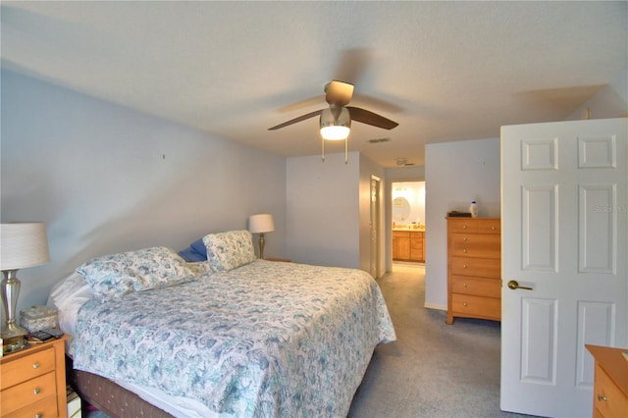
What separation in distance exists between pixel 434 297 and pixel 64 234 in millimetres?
4304

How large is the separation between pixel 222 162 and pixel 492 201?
3.66 m

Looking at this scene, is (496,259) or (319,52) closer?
(319,52)

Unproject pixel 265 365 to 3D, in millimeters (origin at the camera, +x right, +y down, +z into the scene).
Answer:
(-219, 707, 1273)

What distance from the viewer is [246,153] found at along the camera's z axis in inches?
163

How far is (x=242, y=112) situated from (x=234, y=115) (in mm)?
144

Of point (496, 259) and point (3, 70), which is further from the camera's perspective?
point (496, 259)

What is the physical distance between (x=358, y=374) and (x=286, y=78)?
88.8 inches

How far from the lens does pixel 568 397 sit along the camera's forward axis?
1.86 metres

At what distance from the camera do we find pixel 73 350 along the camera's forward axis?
186cm

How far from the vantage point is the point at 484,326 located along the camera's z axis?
139 inches

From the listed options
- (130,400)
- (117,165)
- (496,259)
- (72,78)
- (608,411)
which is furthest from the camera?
(496,259)

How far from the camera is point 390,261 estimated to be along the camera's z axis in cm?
641

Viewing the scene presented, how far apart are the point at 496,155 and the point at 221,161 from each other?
3665 mm

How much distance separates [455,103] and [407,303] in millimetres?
3019

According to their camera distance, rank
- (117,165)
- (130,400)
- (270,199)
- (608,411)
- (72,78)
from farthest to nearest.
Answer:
(270,199) > (117,165) > (72,78) > (130,400) > (608,411)

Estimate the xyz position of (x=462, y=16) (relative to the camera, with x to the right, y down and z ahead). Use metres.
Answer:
(0.71, -0.93, 1.35)

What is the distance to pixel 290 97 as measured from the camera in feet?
7.72

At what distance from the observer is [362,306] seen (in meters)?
2.35

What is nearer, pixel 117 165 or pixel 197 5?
pixel 197 5

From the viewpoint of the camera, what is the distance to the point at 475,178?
12.8 ft

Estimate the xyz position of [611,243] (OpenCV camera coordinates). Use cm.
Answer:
(187, 22, 177)

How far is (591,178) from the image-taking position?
1.79m
